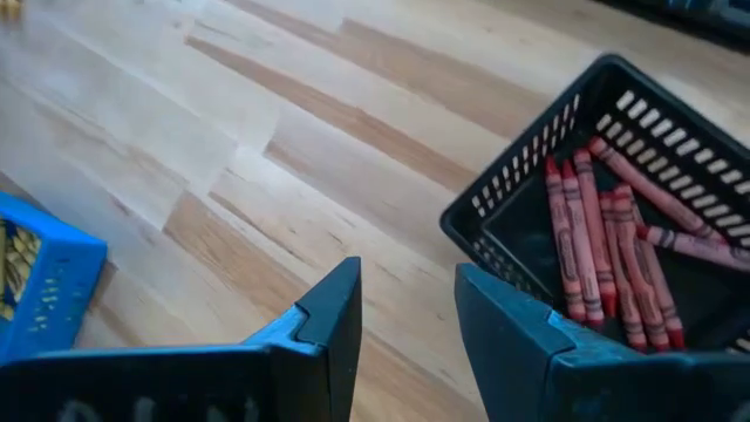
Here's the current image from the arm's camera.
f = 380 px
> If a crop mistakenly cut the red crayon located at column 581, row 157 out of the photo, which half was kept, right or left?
left
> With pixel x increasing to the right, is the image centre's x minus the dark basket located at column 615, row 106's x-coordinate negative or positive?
negative
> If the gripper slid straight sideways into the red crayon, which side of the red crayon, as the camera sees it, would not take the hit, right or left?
right
